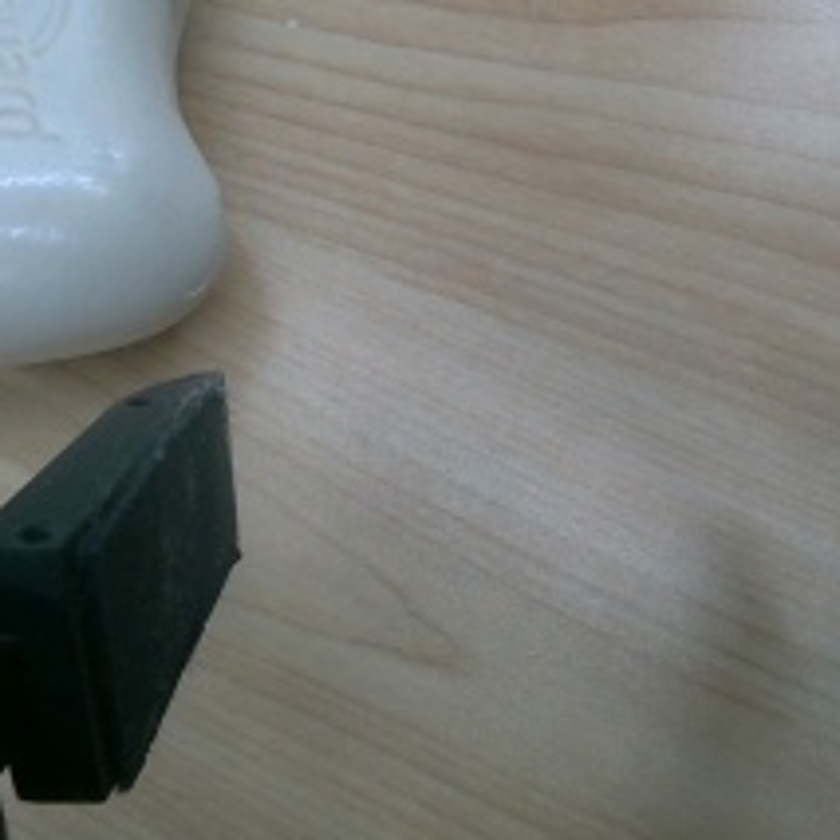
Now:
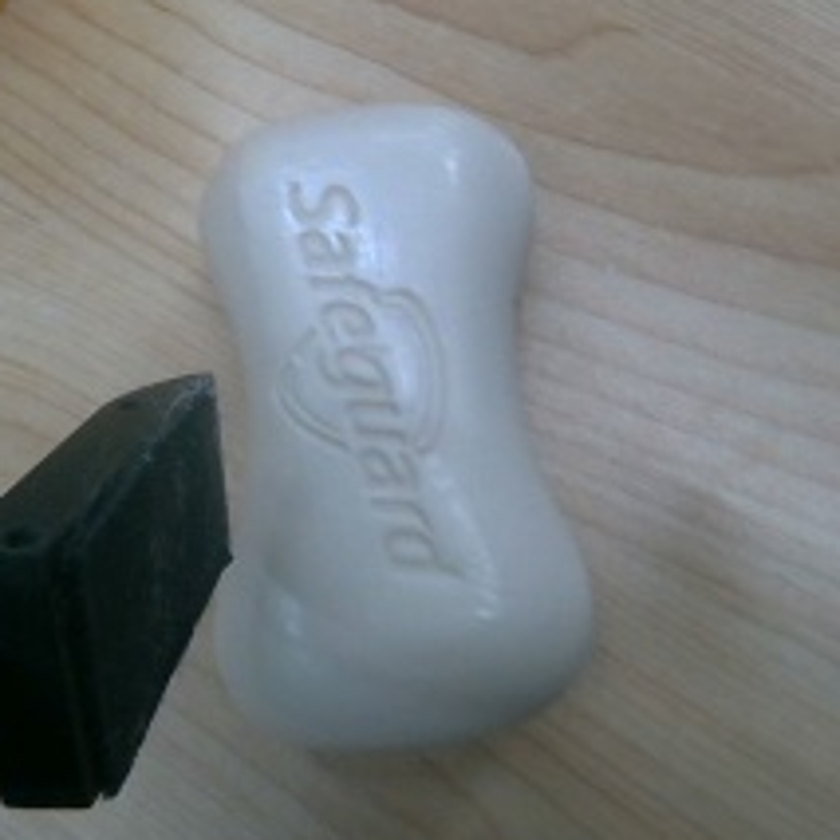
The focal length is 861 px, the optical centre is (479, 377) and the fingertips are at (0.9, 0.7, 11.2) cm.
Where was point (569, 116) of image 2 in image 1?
out of view
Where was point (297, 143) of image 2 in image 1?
out of view
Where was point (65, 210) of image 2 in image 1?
out of view
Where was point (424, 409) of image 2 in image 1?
[43, 23]
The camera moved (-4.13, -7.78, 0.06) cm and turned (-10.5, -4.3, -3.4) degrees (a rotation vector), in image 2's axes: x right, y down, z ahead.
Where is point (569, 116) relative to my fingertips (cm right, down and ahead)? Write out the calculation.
In image 1: out of view, so can't triangulate
Estimated depth ≈ 15.4 cm
Right of the camera = (x − centre x) × depth ÷ focal length = (569 − 479) × 15.4 ÷ 861 = 1.6 cm
Down from the camera = (y − centre y) × depth ÷ focal length = (116 − 377) × 15.4 ÷ 861 = -4.7 cm
Offset = (right, down, depth) − fingertips = (1.6, -4.7, 15.4) − (0.9, 0.7, 11.2) = (0.7, -5.4, 4.2) cm
Between the fingers? no
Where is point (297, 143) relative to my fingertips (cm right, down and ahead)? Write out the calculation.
In image 1: out of view, so can't triangulate
Estimated depth ≈ 12.1 cm
Right of the camera = (x − centre x) × depth ÷ focal length = (297 − 479) × 12.1 ÷ 861 = -2.6 cm
Down from the camera = (y − centre y) × depth ÷ focal length = (143 − 377) × 12.1 ÷ 861 = -3.3 cm
Offset = (right, down, depth) − fingertips = (-2.6, -3.3, 12.1) − (0.9, 0.7, 11.2) = (-3.5, -4.0, 0.9) cm
Between the fingers? no
